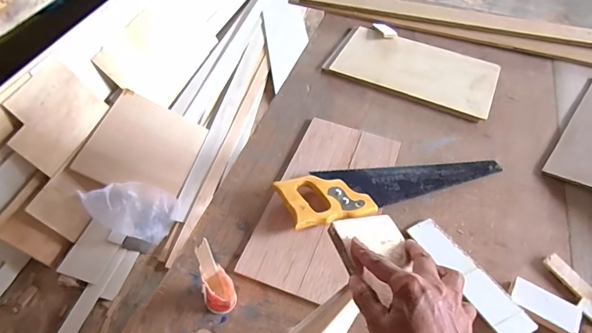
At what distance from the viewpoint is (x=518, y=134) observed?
0.805 metres

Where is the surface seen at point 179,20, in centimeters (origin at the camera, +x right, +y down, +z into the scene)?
(-60.9, -76.2, 206.9)

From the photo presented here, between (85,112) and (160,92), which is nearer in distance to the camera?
(85,112)

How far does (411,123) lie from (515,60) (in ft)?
1.246

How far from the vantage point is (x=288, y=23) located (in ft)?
8.128

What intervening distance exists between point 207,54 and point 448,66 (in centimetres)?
155.8

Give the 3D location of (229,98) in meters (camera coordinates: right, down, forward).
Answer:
(-0.340, -0.348, 2.043)

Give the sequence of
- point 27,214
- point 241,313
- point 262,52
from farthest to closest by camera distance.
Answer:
point 262,52 > point 27,214 > point 241,313

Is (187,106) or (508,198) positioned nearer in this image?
(508,198)

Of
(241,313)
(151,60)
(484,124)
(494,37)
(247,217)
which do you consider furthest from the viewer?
(151,60)

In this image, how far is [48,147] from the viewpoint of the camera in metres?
1.429

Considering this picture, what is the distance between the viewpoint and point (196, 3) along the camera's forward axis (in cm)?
221.6

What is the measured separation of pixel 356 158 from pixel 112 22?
1470 millimetres

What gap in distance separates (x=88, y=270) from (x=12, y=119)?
57.9 centimetres

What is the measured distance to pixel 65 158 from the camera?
4.889ft

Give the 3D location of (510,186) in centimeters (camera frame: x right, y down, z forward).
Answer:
(38.9, 3.6, 72.1)

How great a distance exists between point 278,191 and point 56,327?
1.126m

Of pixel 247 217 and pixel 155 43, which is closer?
pixel 247 217

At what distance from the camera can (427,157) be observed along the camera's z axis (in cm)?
75.7

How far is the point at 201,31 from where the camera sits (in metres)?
2.190

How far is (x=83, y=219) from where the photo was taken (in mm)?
1485

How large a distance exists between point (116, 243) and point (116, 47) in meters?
0.850

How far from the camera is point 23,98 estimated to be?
54.46 inches
